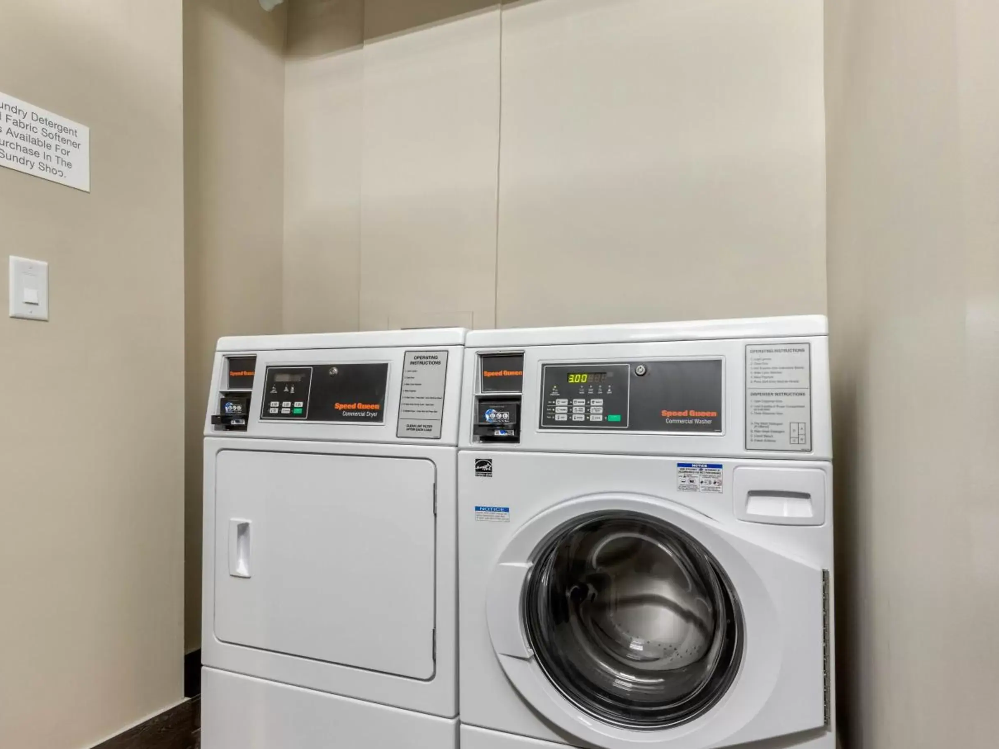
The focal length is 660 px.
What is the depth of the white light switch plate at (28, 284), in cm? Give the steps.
Edge pixels: (28, 258), (28, 319)
Physical size ~ 12.9 cm
Size in pixels = 319 - 258 = 61 px
Depth = focal length * physical size / size in pixels = 660 * 12.9 / 61 = 139.6 cm
